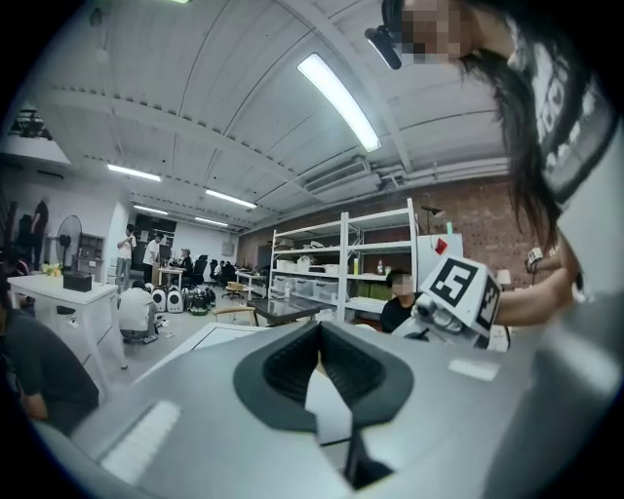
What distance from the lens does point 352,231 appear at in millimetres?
2741

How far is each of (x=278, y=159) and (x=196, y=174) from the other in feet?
6.59

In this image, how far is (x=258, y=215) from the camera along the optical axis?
16.559 feet

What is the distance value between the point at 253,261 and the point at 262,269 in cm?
91.1

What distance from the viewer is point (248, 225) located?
5.43m

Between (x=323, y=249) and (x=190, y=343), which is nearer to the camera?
(x=190, y=343)

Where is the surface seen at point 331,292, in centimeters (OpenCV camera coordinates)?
(29.2, 70.5, 230.8)

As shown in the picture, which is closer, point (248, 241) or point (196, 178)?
point (196, 178)

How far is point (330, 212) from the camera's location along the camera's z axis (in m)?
3.38

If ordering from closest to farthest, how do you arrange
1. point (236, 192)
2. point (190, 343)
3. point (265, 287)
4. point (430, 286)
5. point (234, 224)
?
point (430, 286)
point (190, 343)
point (236, 192)
point (265, 287)
point (234, 224)

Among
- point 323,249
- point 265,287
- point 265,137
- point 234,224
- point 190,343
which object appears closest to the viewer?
point 190,343

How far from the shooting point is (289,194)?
3.57 metres

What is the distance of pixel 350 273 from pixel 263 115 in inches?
106.94

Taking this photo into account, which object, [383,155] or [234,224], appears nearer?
[383,155]

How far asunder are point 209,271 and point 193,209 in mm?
2731

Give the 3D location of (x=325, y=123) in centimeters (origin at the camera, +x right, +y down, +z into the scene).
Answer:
(14.9, -167.8, 160.0)

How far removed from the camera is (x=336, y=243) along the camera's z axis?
3.11 m

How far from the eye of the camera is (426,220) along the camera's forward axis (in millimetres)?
2029

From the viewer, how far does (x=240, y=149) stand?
1.91m

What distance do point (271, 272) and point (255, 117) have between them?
3.12 m

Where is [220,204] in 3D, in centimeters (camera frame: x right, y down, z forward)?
(-298.3, -145.2, 415.7)

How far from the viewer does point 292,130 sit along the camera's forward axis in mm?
1727

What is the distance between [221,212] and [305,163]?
163.79 inches
